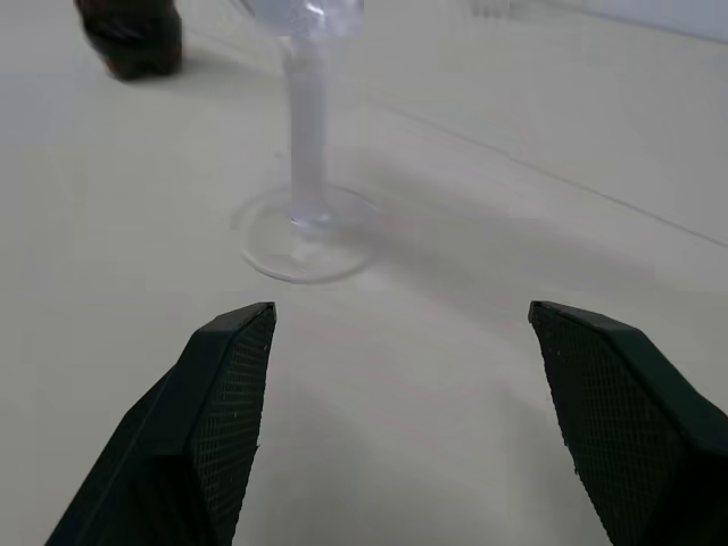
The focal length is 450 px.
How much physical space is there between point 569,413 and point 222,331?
0.214 ft

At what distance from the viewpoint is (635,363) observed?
0.07m

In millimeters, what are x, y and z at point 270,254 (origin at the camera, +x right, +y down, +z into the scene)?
(-38, -9, 196)

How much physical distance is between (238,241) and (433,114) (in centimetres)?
17.3

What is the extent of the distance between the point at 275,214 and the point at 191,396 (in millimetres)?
158

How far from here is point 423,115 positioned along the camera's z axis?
11.78 inches

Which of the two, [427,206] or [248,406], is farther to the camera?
[427,206]

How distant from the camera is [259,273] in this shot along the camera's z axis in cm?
18.8

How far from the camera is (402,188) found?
235 millimetres

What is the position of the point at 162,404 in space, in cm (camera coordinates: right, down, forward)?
(-2.7, 1.8, 6.3)

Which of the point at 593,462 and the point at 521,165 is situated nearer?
the point at 593,462

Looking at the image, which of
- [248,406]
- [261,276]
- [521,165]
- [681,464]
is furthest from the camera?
[521,165]

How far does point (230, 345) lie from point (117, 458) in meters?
0.02

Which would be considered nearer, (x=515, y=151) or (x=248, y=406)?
(x=248, y=406)

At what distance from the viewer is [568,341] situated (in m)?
0.09

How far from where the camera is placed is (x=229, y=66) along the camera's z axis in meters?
0.34

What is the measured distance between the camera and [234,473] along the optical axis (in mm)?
72

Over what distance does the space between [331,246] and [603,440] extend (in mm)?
144

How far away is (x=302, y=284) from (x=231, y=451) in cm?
11.8

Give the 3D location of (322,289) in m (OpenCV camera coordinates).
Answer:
(-0.015, 0.006, 0.184)

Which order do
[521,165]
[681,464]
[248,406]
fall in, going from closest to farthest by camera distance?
[681,464] → [248,406] → [521,165]

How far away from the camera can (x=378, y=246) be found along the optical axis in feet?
0.67

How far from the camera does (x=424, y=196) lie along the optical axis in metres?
0.23
